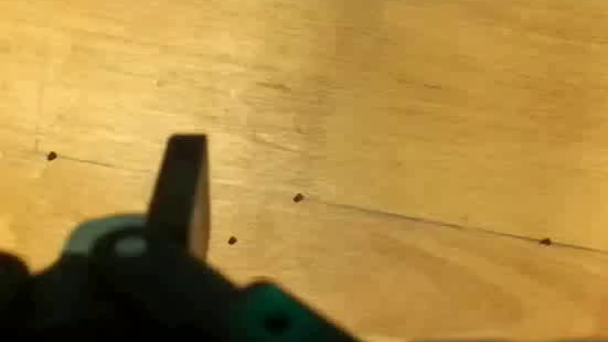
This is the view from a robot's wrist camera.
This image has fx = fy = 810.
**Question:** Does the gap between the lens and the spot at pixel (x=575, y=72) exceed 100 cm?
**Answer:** Nope

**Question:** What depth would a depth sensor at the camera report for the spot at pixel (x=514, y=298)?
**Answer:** Somewhere near 47.9 cm.

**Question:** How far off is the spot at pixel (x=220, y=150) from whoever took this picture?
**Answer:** Estimated at 47.5 cm.

